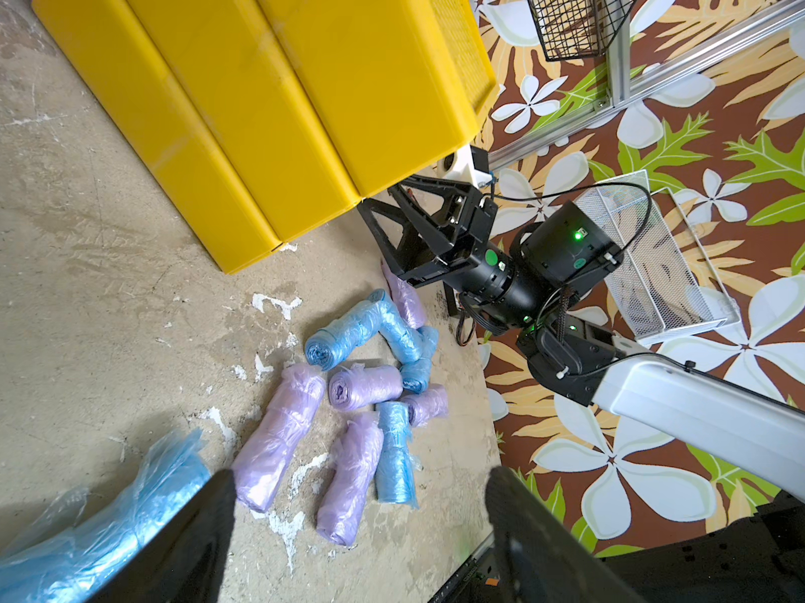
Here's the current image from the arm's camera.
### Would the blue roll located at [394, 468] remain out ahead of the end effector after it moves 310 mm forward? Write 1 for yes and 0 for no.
0

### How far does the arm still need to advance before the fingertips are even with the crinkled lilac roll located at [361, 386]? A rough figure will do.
Around 21 cm to go.

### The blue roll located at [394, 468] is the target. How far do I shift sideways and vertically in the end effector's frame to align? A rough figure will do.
Move 3 cm right and 23 cm down.

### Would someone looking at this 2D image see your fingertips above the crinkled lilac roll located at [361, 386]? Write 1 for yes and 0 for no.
0.

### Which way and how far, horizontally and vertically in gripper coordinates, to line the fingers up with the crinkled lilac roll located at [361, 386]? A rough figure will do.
It's 1 cm left and 15 cm down.

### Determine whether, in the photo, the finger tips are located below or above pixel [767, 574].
The finger tips appear above pixel [767, 574] in the photo.

